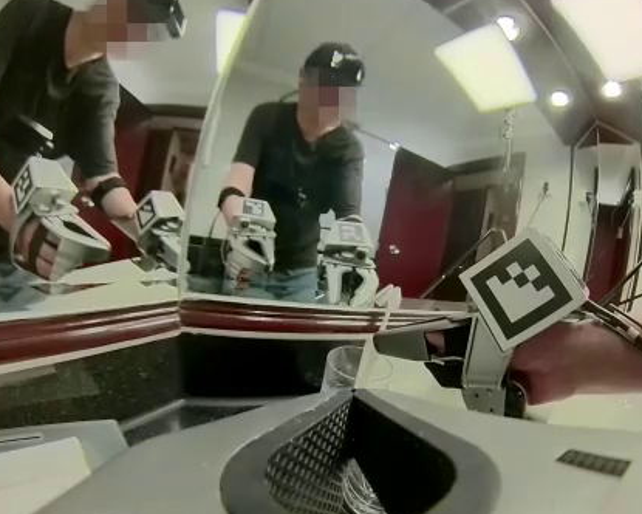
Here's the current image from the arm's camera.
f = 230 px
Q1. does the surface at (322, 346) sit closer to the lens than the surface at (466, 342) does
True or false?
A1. false

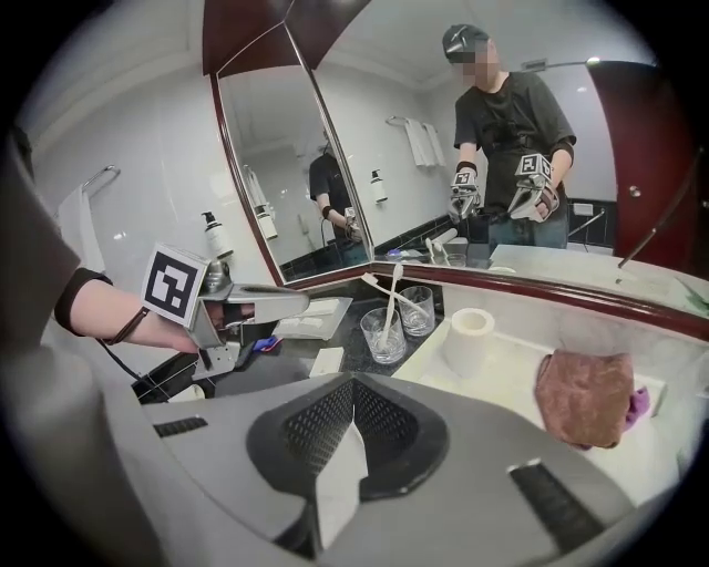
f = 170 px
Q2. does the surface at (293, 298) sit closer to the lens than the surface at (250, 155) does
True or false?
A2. true

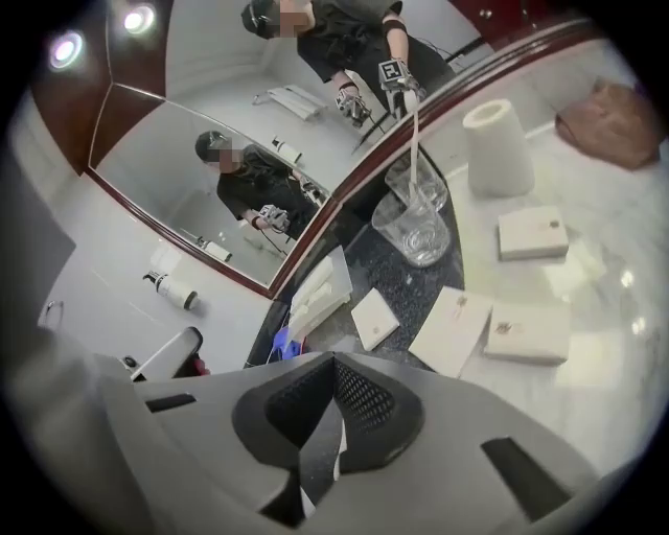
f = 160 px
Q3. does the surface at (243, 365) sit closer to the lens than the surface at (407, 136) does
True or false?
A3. false

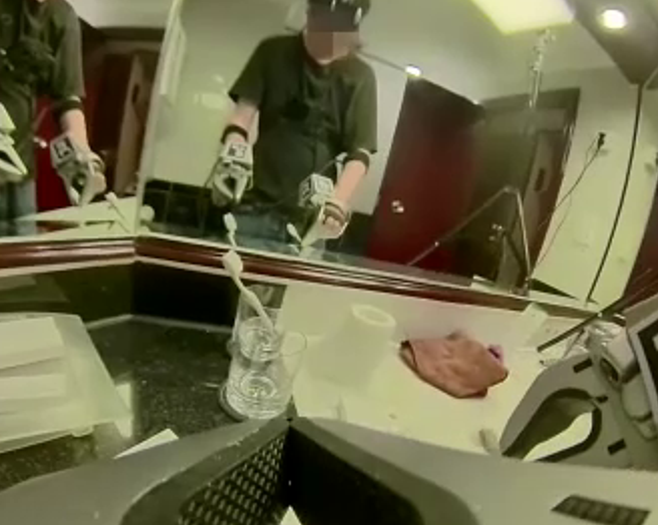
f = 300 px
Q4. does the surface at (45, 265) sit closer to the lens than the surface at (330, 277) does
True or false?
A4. true

